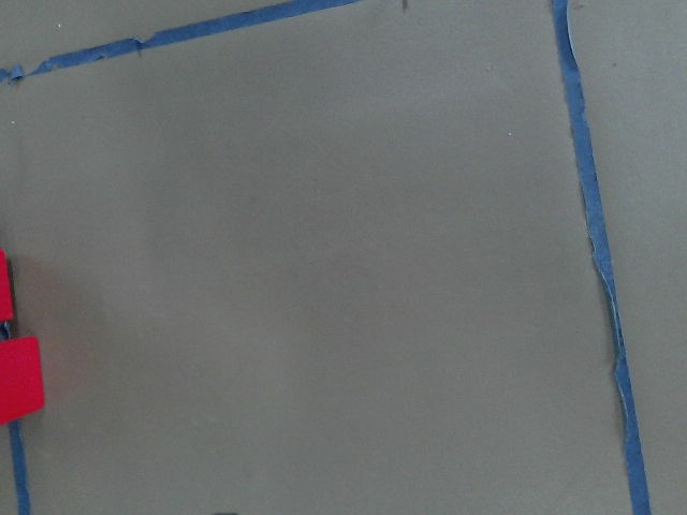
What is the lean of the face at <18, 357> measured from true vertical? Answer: 1°
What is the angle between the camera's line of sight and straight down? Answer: 8°
